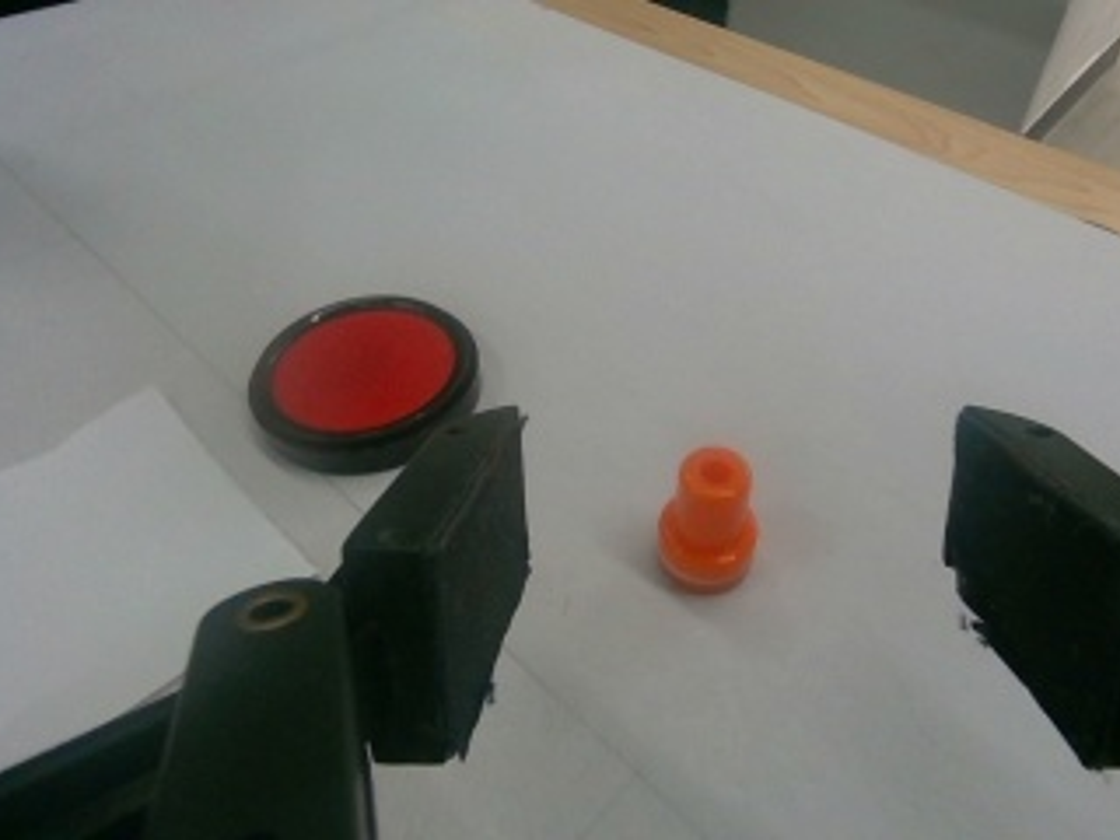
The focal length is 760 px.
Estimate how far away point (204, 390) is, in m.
0.245
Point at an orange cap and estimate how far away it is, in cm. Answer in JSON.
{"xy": [712, 530], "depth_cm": 18.8}
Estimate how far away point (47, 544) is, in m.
0.204
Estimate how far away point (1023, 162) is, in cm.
40.6
